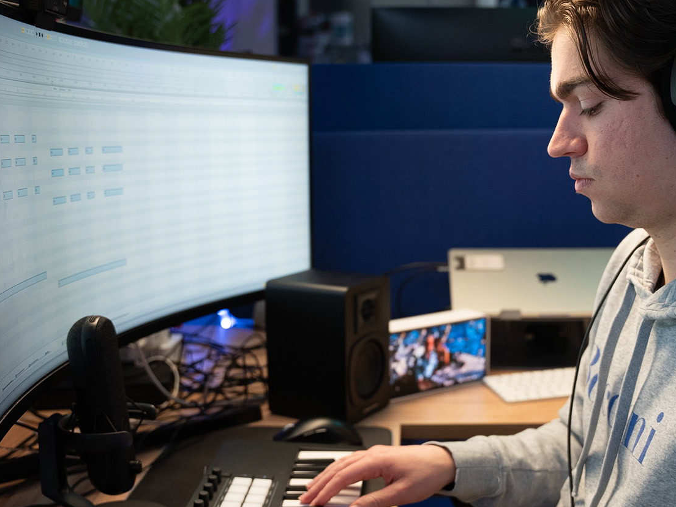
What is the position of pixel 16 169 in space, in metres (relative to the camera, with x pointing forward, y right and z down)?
(0.75, -0.30, -0.08)

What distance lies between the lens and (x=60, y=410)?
1.17 m

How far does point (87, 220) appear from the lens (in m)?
0.90

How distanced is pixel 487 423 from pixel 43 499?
62 cm

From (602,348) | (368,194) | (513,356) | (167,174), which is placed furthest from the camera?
(368,194)

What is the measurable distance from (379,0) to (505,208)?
221 inches

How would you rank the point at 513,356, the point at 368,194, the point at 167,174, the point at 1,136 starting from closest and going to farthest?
the point at 1,136
the point at 167,174
the point at 513,356
the point at 368,194

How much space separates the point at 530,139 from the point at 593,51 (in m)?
0.87

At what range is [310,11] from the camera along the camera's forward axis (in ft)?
18.7

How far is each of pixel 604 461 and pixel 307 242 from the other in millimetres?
771

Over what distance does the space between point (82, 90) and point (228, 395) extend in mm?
578

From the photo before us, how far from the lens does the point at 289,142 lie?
1365 millimetres

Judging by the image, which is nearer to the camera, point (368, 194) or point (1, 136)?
point (1, 136)

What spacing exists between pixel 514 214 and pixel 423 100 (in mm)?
318

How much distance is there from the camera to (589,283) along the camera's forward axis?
4.52 ft

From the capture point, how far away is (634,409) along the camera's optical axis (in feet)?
2.47

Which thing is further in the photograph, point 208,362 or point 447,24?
point 447,24

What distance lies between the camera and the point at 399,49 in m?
1.75

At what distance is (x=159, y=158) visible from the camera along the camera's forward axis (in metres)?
1.06

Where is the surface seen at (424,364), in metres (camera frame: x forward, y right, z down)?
(1.28, 0.15, 0.19)

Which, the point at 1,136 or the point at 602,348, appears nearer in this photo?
the point at 1,136

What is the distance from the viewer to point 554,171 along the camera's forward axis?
156cm

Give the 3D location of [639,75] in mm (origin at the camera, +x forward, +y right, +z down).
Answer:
(701, 286, -169)
